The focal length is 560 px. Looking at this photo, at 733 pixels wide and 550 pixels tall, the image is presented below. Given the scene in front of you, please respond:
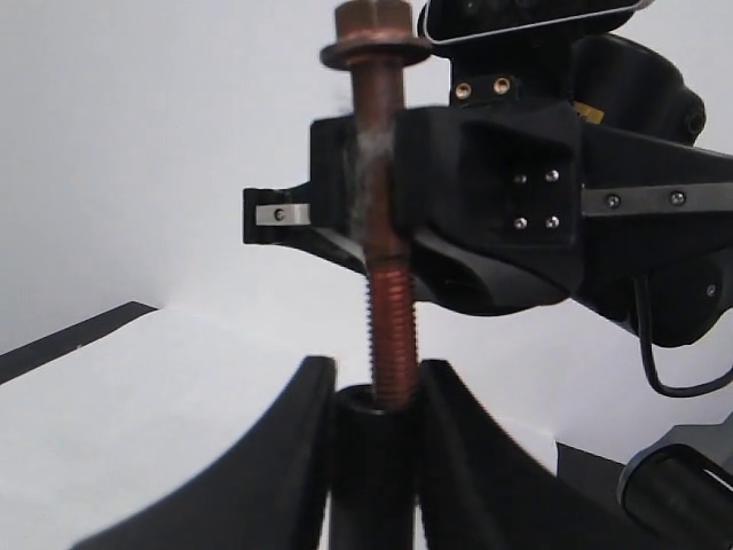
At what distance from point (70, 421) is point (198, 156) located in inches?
14.46

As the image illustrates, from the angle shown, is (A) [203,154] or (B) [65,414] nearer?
(B) [65,414]

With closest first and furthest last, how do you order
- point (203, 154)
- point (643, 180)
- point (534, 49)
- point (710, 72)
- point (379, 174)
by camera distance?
point (379, 174), point (643, 180), point (534, 49), point (710, 72), point (203, 154)

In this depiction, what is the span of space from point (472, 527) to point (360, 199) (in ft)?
0.18

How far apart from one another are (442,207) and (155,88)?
30.06 inches

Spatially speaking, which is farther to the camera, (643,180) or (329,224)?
(643,180)

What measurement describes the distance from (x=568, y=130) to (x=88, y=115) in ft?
2.73

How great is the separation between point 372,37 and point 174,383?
66.5 cm

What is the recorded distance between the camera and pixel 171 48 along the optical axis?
0.74 meters

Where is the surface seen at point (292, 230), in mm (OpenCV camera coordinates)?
(-26, -7, 200)

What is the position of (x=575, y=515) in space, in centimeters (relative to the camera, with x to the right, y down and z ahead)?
(2.4, 3.1, 6.6)

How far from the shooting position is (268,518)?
0.207 feet

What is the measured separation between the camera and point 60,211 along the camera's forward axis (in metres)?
0.89

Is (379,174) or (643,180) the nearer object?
(379,174)

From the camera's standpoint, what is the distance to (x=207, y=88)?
74.4 cm

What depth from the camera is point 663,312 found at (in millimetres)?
223

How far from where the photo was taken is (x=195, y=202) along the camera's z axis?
0.80 meters

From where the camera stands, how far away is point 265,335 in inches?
32.23

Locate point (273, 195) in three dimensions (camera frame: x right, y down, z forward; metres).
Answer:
(-0.033, -0.019, 0.199)

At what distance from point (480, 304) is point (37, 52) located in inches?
34.88

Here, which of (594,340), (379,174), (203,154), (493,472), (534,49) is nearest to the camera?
(493,472)

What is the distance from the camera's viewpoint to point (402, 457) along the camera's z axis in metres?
0.10

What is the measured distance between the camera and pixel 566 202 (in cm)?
14.1
